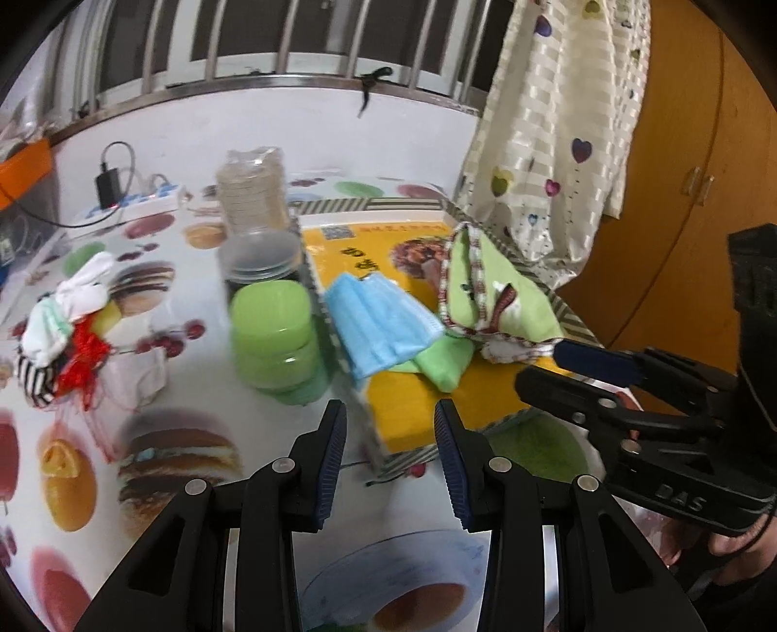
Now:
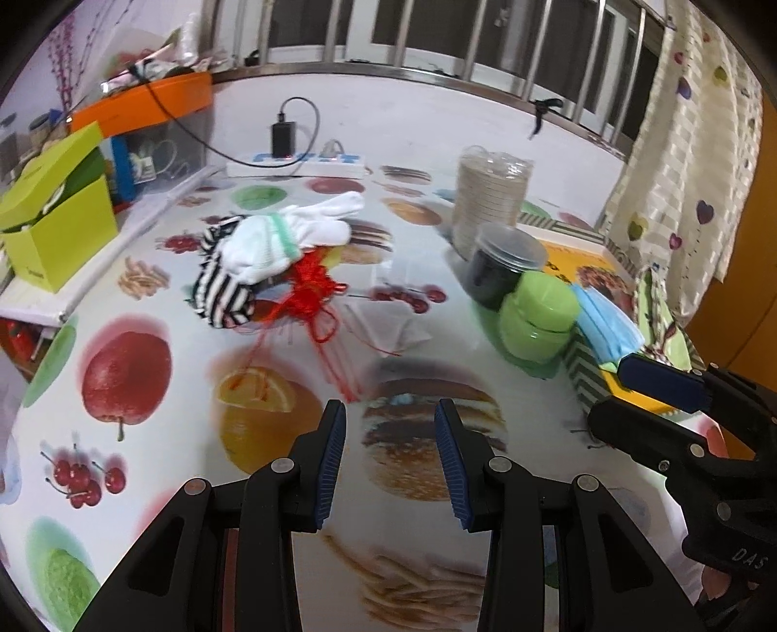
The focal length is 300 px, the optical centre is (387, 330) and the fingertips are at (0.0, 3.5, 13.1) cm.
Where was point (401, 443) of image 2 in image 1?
[144, 498]
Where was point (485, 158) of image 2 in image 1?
[232, 161]
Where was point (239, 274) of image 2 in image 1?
[36, 360]
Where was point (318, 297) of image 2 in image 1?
[89, 364]
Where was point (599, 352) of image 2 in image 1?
[359, 361]
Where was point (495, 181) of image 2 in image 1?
[235, 186]
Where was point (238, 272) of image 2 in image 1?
[35, 357]
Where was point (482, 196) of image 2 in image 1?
[231, 205]
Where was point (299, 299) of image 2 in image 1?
[73, 371]
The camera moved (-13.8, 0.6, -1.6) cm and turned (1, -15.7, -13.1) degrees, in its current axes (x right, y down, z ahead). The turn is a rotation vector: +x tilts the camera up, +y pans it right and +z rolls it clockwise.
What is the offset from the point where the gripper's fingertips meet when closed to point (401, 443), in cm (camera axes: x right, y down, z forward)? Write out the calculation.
Match in image 1: (144, 498)
Lens distortion: too large to triangulate
Depth by eye ≈ 16.6 cm
Right of the camera ≈ 0.8 cm
Down from the camera ≈ 6.6 cm
From the fingertips = (right, down, depth) − fingertips = (0.8, 6.6, 16.6) − (0.0, 3.5, 13.1) = (0.8, 3.1, 3.5) cm
Would closing now pinch that exact spot? no
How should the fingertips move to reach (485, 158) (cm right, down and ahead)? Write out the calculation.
Match in image 1: (232, 161)
Lens distortion: too large to triangulate
Depth by eye ≈ 25.0 cm
Right of the camera ≈ 9.7 cm
Down from the camera ≈ -17.1 cm
From the fingertips = (right, down, depth) − fingertips = (9.7, -17.1, 25.0) − (0.0, 3.5, 13.1) = (9.7, -20.6, 11.9) cm
Would closing now pinch that exact spot? no
